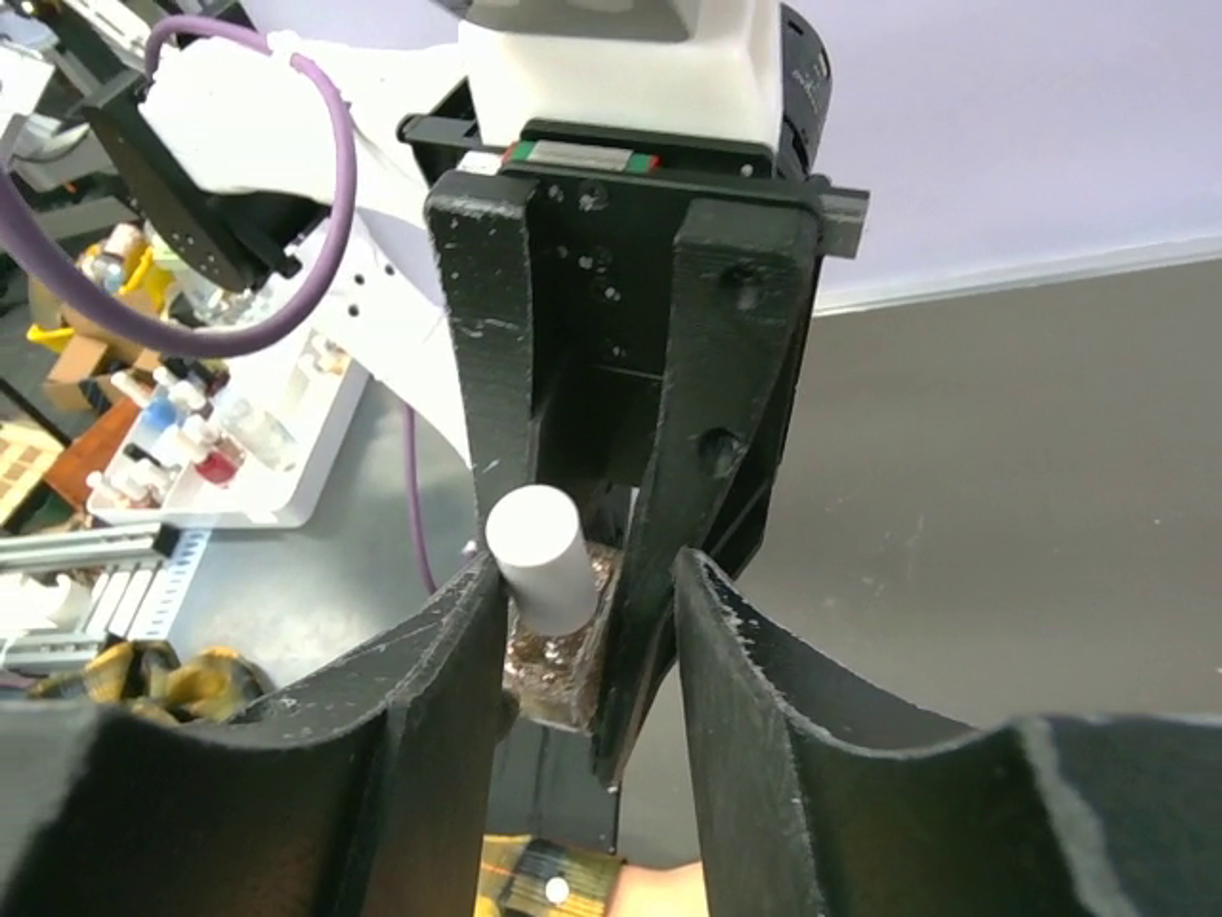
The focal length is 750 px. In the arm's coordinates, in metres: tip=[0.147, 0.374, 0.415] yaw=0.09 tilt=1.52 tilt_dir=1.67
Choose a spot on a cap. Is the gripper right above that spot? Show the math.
Cap: at (537, 554)
Where the gripper would land: (592, 566)
Error right in the image ≈ -0.003 m
Error up in the image ≈ -0.010 m
Image right, in the arm's axes = (cos(yaw), sin(yaw)) = (cos(0.09), sin(0.09)) = (0.996, 0.090)
Image up, in the arm's axes = (-sin(yaw), cos(yaw)) = (-0.090, 0.996)
Move = error right · image right + error up · image up = -0.003 · (0.996, 0.090) + (-0.010) · (-0.090, 0.996) = (-0.002, -0.010) m
Goal = tip + move = (0.147, 0.374) + (-0.002, -0.010) = (0.145, 0.364) m
Length of the move = √((-0.002)² + (-0.010)²) = 0.010 m
Lined up (within 0.02 m)? 0.010 < 0.02, so yes
